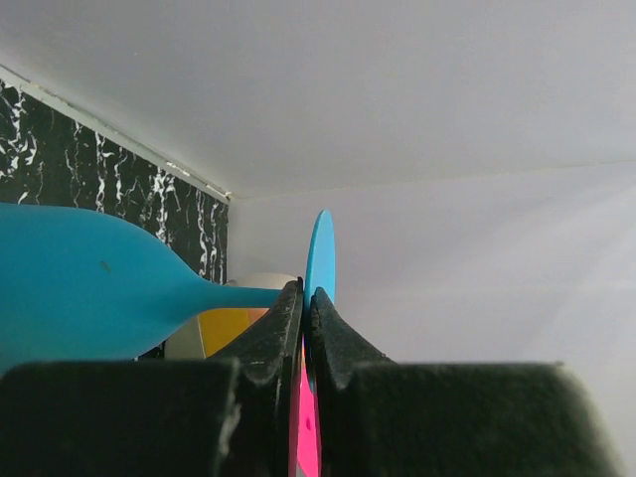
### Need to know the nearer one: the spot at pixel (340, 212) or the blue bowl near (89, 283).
The blue bowl near (89, 283)

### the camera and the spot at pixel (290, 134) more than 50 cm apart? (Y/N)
Y

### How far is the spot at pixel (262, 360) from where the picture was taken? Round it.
8 cm

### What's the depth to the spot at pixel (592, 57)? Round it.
46 cm

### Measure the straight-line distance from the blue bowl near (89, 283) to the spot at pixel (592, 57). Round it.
58 cm

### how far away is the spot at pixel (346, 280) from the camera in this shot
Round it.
85 cm

